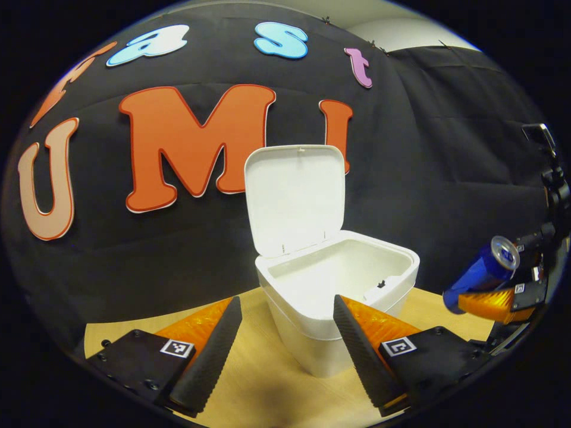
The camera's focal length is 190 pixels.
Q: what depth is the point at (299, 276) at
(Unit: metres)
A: approximately 0.348 m
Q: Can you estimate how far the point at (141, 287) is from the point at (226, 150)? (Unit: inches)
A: approximately 17.5 in
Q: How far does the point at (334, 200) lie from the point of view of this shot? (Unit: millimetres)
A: approximately 369 mm
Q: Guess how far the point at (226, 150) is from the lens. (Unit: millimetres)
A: approximately 383 mm
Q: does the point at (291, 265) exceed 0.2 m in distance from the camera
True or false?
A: true
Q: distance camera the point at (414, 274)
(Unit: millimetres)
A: approximately 232 mm
